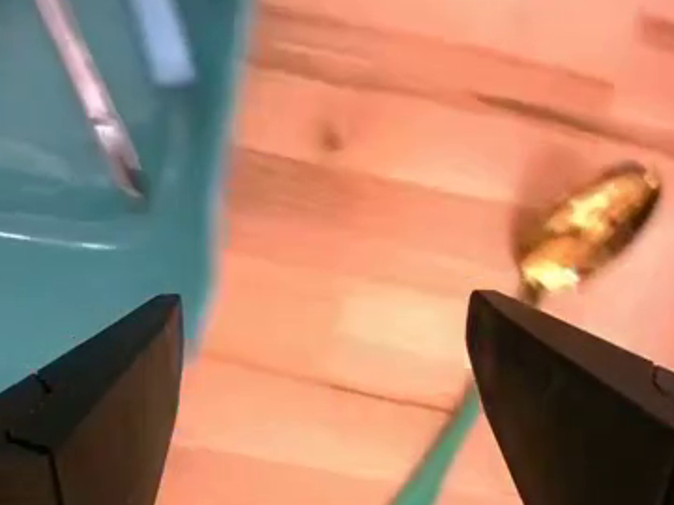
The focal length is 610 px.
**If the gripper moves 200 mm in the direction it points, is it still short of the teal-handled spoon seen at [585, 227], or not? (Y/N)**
N

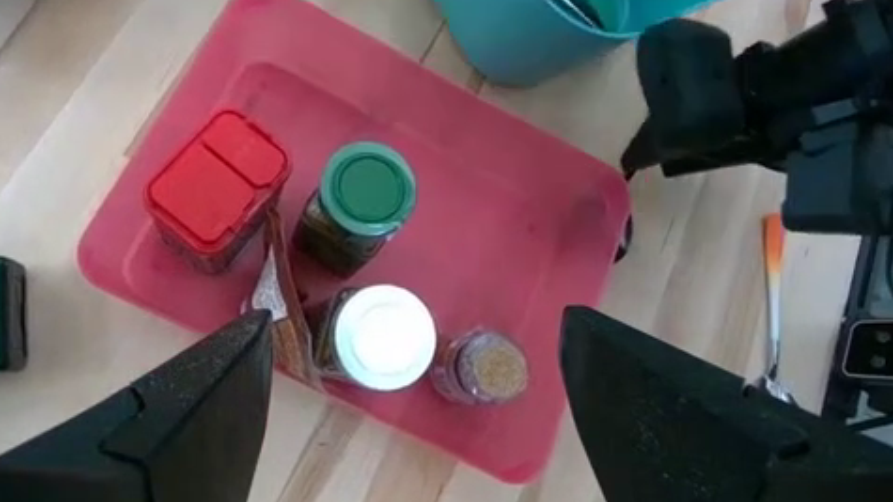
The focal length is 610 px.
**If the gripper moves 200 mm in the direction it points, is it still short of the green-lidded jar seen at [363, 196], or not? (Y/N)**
N

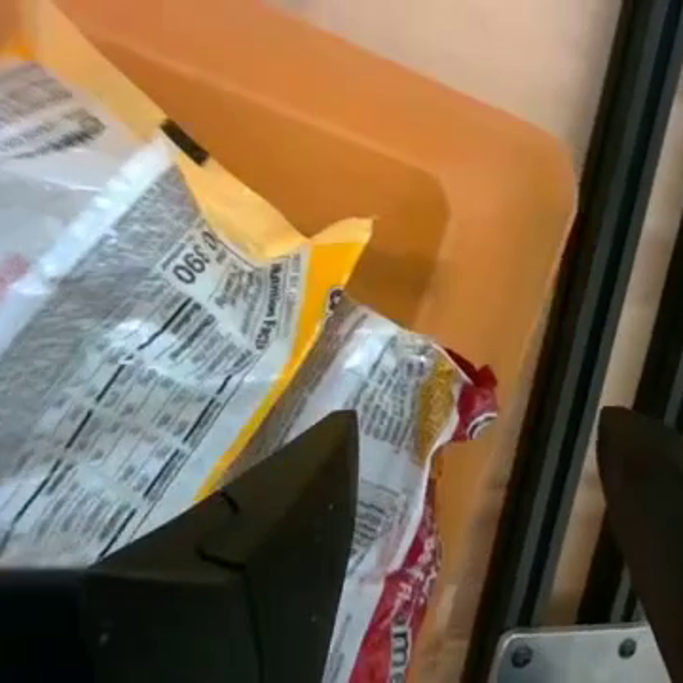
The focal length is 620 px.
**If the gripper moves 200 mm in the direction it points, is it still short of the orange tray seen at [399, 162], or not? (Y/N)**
N

